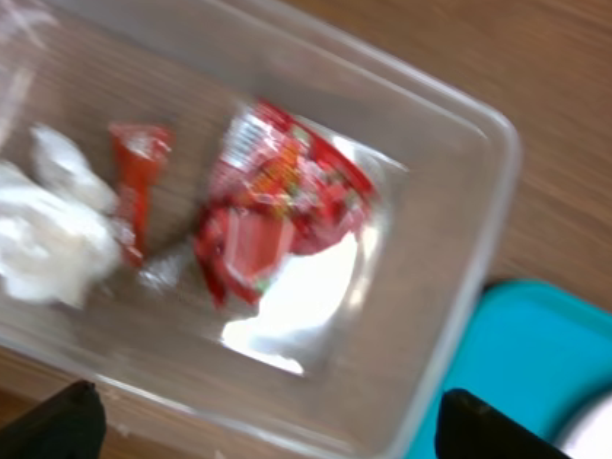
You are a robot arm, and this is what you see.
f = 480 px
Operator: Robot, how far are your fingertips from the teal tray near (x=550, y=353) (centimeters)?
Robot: ~31.1 centimeters
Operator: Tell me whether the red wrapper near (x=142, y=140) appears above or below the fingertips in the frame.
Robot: above
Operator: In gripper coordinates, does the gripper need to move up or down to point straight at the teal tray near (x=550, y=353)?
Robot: down
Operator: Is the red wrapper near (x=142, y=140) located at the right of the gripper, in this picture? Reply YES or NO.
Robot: NO
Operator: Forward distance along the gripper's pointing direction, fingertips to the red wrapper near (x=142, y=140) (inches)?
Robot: ~8.5 inches
